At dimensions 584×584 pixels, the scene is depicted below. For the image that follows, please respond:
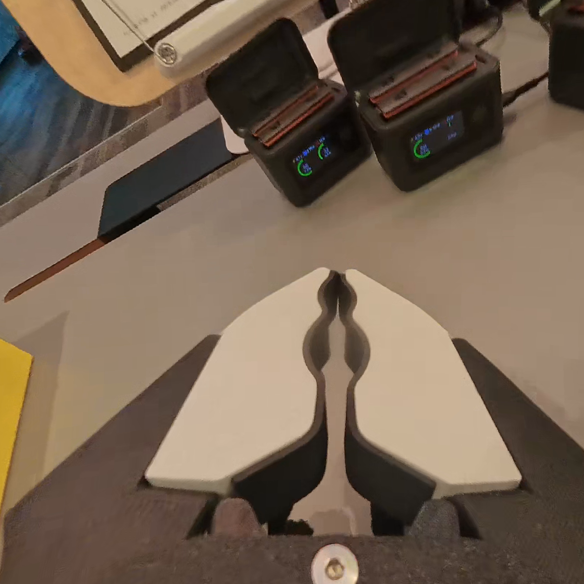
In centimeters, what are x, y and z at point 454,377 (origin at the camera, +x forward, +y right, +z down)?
(7.9, 3.6, 1.9)

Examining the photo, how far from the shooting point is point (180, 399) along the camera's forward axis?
0.080 meters

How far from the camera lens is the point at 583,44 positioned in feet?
0.620

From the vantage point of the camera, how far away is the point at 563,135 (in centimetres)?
21.2

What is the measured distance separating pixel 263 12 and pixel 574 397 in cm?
28.5

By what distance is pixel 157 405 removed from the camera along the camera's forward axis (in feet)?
0.261

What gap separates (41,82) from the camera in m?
4.879

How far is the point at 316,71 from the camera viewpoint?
0.287 meters

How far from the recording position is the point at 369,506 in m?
0.160

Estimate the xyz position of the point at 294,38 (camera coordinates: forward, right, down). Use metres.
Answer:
(0.275, 0.006, -0.173)

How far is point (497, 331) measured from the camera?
17.1 cm

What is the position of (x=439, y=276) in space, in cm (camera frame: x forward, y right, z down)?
(20.3, 8.3, -0.8)

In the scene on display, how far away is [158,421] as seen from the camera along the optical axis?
0.076 m

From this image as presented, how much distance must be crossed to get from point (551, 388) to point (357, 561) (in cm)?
14.0
